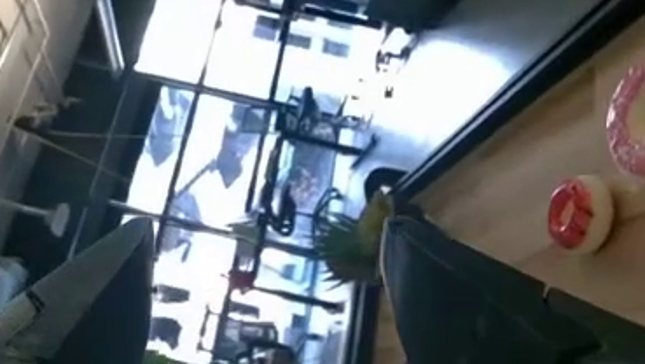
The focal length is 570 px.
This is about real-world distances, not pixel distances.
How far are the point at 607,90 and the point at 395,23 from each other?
3.239 m

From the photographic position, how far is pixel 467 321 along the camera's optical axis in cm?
8.3

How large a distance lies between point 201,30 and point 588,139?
13.270 ft

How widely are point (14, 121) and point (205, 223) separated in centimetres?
153.0

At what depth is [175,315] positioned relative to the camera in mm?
3688

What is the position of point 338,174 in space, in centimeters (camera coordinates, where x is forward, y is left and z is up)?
(390.3, -8.9, 5.7)

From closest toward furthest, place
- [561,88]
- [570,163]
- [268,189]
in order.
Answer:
[570,163], [561,88], [268,189]

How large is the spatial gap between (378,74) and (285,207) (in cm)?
114.3

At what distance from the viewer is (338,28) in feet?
13.511

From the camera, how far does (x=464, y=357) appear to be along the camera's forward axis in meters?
0.085

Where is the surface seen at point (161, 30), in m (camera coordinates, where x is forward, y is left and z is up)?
(4.153, 1.220, 1.149)

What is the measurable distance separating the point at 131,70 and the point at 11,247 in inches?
63.39

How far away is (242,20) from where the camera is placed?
4.151 m

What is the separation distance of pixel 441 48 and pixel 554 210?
10.176ft

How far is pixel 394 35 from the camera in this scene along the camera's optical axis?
3.905 meters

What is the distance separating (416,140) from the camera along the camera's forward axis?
340.3 cm

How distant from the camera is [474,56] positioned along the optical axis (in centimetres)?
288.8

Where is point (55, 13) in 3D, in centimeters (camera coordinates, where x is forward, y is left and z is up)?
(384.1, 194.0, 122.9)

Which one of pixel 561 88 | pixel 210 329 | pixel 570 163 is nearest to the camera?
pixel 570 163

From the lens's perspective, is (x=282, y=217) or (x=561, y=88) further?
(x=282, y=217)

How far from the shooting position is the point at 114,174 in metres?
4.047

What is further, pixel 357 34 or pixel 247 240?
pixel 357 34

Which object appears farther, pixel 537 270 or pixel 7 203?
pixel 7 203
